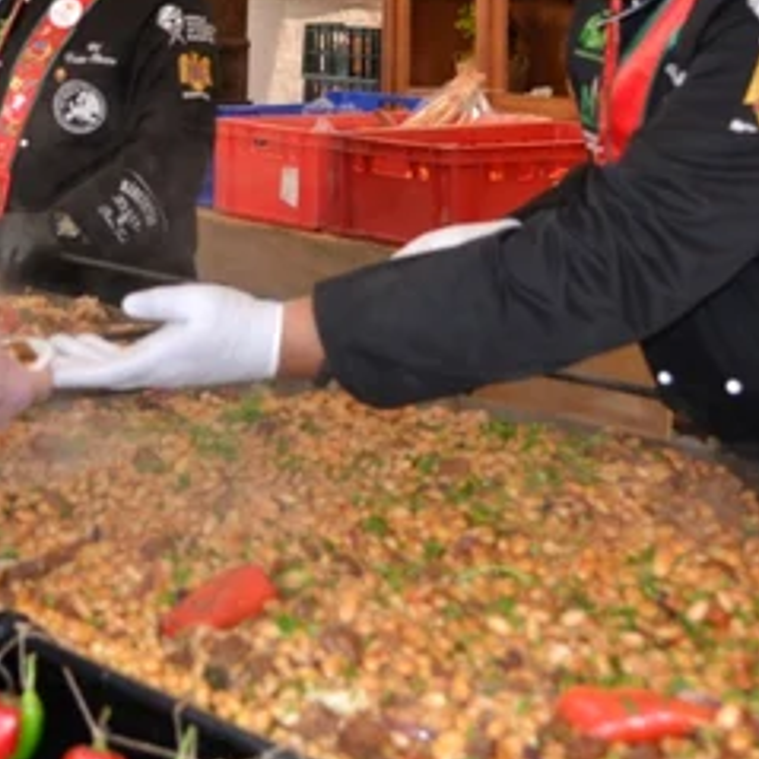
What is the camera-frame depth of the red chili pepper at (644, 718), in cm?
159.4
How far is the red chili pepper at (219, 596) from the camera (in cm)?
191.7
